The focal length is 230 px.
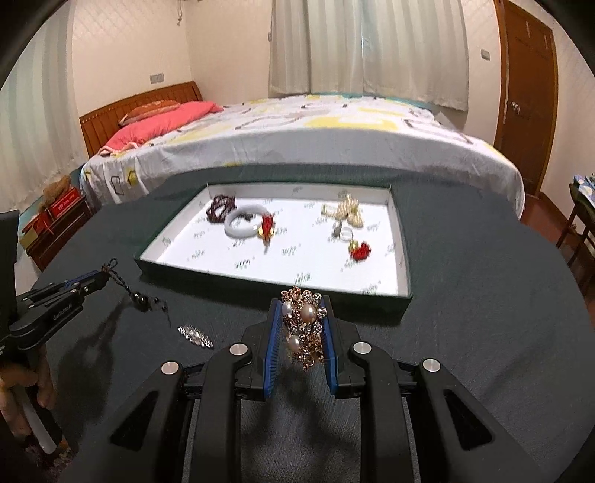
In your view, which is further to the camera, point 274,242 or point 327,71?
point 327,71

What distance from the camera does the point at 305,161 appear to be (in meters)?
0.552

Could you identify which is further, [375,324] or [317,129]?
[317,129]

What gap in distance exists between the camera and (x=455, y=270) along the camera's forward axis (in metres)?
0.234

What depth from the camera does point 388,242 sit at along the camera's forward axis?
0.277 metres

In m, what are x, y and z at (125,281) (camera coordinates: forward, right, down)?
(0.261, -0.257, 0.048)

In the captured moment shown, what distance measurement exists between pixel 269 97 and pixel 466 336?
2161mm

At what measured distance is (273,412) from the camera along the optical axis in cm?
14.3

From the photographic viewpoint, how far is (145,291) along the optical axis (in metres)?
0.246

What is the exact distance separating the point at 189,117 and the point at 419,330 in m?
1.646

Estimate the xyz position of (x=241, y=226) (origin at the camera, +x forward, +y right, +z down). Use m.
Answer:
(0.331, -0.087, -0.034)

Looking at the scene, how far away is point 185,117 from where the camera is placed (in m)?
1.188

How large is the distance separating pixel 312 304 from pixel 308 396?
0.092 meters

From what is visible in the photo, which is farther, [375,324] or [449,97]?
[449,97]

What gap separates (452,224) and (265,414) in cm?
36.1

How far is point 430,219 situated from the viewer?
319mm

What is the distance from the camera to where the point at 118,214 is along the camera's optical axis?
438 mm

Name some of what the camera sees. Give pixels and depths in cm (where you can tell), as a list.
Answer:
- bangle (245, 227)
- gold pearl brooch (303, 327): 11.4 cm
